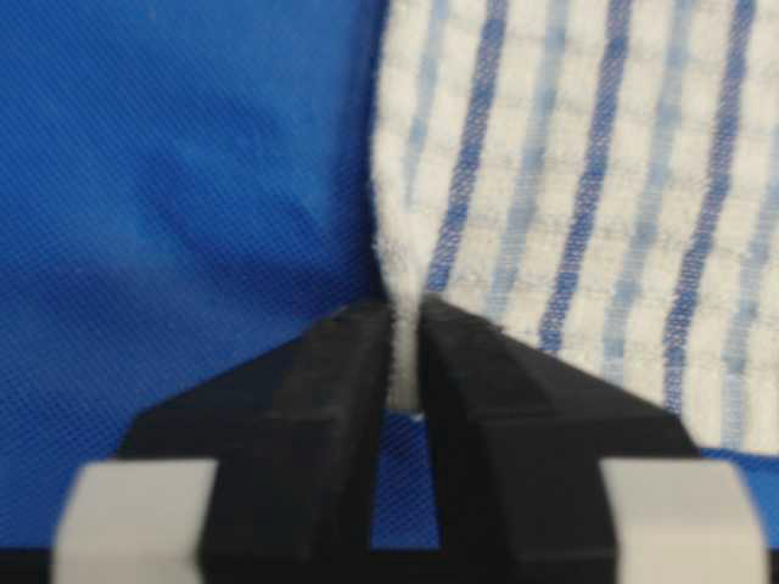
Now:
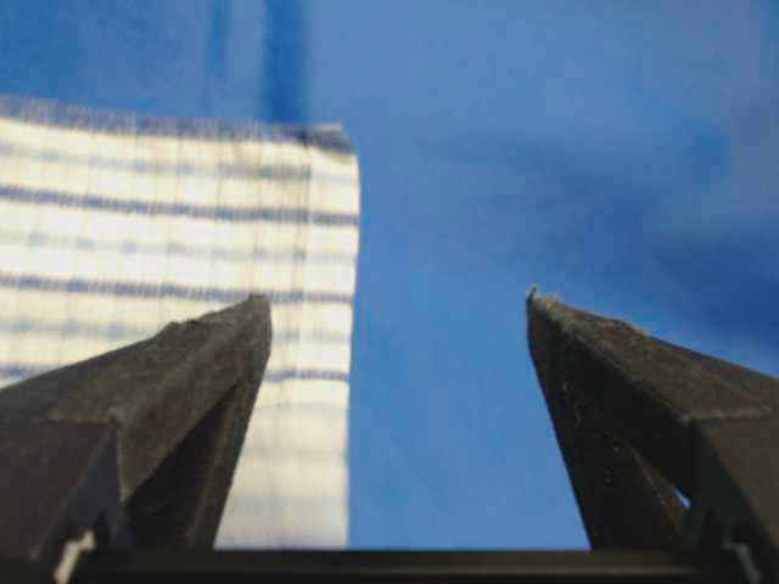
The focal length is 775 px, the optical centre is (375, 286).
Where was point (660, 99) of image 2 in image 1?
out of view
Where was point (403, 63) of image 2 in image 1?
out of view
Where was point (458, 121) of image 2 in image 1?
out of view
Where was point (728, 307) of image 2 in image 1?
out of view
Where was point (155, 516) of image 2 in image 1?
on the gripper
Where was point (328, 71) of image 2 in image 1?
out of view
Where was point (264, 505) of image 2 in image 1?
out of view
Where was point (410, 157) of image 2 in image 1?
out of view
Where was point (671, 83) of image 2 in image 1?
out of view
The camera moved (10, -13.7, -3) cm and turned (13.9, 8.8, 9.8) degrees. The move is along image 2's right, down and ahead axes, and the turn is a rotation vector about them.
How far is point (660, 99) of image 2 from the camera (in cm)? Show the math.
Same point in image 1: out of view, so can't triangulate
Estimated depth ≈ 32.8 cm
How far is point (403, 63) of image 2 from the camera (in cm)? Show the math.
Same point in image 1: out of view, so can't triangulate
Estimated depth ≈ 30.0 cm
